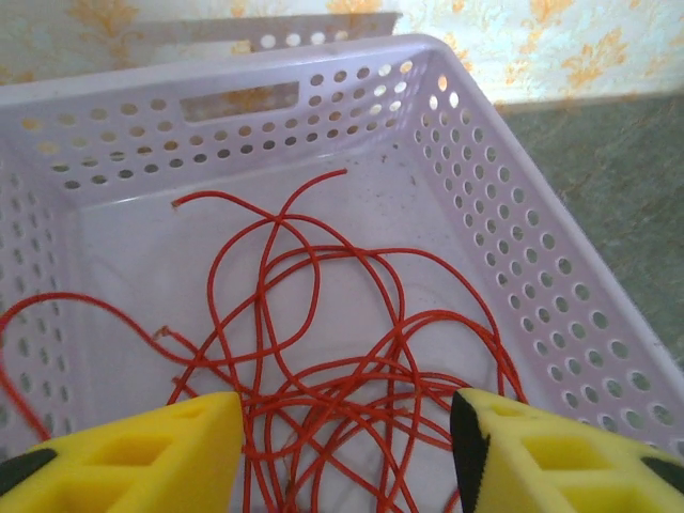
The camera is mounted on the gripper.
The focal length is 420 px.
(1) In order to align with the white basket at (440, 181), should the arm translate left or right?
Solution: right
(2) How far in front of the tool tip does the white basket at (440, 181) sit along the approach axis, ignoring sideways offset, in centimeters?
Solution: approx. 20.7 centimeters
